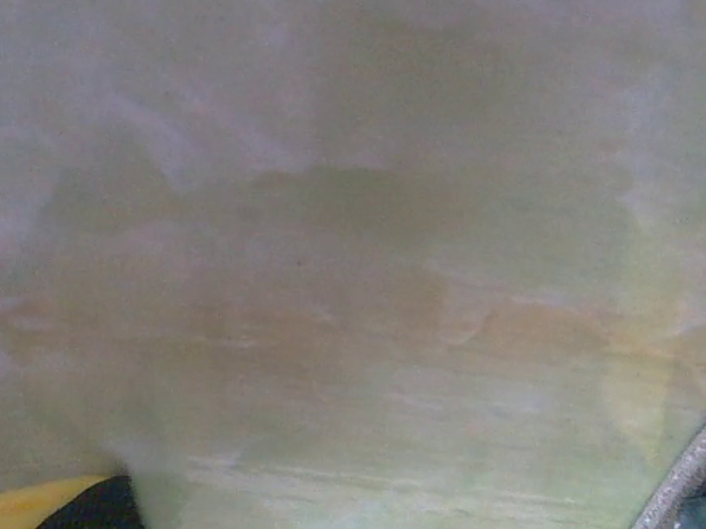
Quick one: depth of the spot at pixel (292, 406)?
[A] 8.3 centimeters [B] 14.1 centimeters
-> A
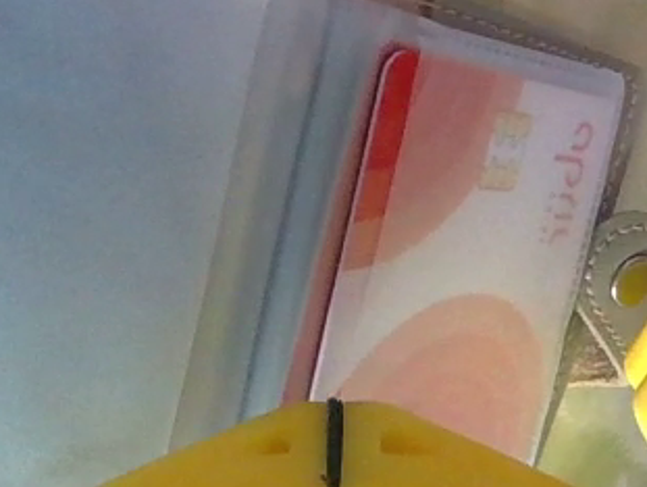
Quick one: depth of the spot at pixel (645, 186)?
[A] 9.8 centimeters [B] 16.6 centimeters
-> B
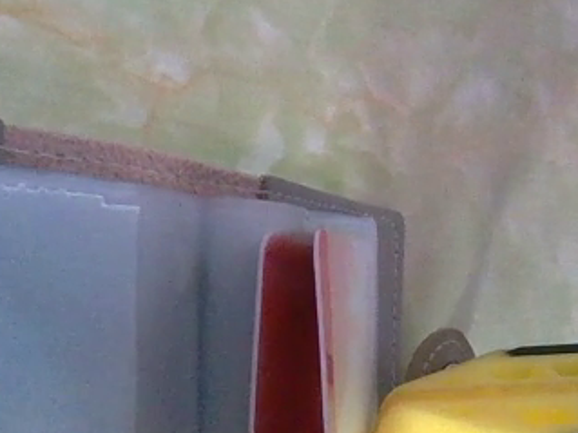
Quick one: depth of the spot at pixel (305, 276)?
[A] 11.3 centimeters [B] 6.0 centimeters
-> A
